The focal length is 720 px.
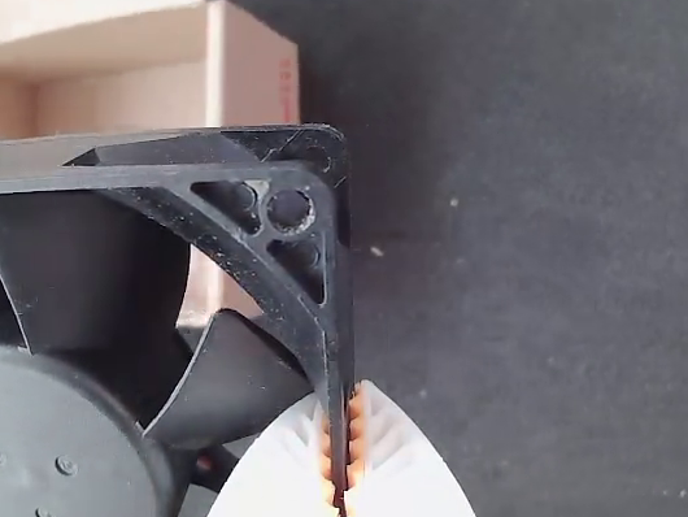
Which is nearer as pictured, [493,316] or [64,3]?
[64,3]

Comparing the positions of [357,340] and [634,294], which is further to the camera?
[357,340]

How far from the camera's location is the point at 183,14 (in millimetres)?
272

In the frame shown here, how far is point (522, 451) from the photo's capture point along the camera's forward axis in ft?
1.048

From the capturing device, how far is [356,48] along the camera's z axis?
335 mm

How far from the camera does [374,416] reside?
0.452 ft

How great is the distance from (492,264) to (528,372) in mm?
53

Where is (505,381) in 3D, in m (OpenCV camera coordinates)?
(0.075, 0.056, 0.321)

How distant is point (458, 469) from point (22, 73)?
0.315 m

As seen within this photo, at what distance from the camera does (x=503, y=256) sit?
32.0 cm

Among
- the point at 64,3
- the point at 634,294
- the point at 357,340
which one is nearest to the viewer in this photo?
the point at 64,3

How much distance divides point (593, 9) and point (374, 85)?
0.115m

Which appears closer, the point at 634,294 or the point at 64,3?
the point at 64,3

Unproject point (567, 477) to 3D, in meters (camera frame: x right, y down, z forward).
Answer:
(0.107, 0.104, 0.313)

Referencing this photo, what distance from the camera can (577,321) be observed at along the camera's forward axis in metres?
0.311

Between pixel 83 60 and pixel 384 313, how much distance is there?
0.203 m

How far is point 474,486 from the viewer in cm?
32.6

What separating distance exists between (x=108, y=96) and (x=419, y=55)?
0.575 ft

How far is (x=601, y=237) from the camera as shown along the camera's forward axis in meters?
0.306

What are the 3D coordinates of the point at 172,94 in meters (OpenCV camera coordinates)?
(-0.091, -0.088, 0.363)

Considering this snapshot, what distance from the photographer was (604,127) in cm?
30.4

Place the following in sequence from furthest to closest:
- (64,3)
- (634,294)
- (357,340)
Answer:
(357,340) > (634,294) > (64,3)

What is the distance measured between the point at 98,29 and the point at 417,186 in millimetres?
164
